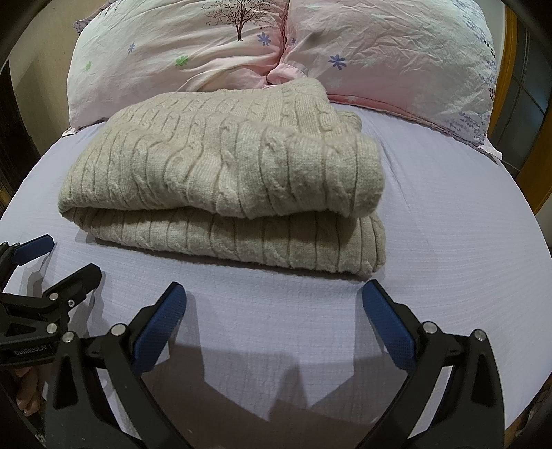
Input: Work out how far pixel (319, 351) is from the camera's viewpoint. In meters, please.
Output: 0.090 meters, roughly.
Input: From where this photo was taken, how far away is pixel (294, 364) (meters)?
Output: The camera is 0.087 meters from pixel (294, 364).
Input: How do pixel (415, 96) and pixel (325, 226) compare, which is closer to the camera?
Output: Pixel (325, 226) is closer to the camera.
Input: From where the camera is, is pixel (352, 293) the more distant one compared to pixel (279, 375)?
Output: Yes.
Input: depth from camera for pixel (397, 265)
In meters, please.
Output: About 0.116 meters from the camera.
